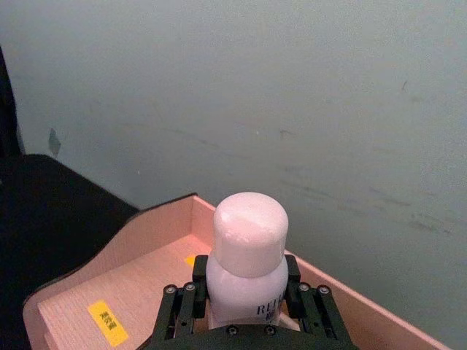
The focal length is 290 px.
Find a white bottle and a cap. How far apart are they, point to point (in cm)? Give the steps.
White bottle: pixel (246, 271), depth ≈ 12.5 cm
Cap: pixel (250, 220), depth ≈ 12.3 cm
Gap in the image plane ≈ 2.3 cm
Depth gap = 12.5 - 12.3 = 0.2 cm
Total distance = sqrt(gap in the image plane^2 + depth gap^2) = sqrt(2.3^2 + 0.2^2) = 2.3 cm
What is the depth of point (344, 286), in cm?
23.1
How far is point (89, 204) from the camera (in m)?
0.559
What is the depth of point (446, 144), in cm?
24.1
